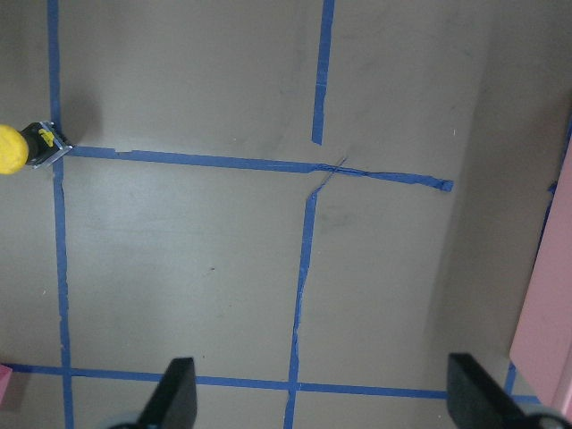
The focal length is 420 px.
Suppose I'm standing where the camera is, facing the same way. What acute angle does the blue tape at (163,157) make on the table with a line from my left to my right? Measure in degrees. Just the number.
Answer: 5
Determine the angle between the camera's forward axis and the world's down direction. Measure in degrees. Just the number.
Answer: 13
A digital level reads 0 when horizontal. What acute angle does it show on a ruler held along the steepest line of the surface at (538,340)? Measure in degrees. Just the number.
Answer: 86
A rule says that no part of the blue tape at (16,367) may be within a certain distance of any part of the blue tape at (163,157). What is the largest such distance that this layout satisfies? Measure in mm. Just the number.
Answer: 227
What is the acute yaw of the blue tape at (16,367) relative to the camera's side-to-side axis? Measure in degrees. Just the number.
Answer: 5
